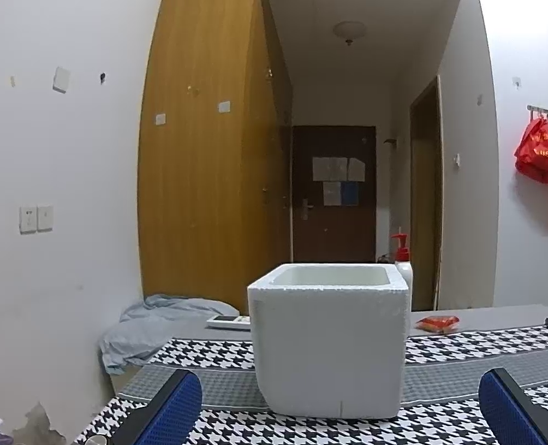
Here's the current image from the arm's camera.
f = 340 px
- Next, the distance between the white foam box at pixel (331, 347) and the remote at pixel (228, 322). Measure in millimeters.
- 399 mm
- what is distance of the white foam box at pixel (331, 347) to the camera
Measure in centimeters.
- 34.1 cm
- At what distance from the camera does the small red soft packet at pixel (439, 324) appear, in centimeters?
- 58.6 cm
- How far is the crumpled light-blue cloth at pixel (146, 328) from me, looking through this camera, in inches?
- 53.9 in
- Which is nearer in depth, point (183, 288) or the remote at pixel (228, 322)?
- The remote at pixel (228, 322)
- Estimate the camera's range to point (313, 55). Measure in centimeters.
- 318.1 cm
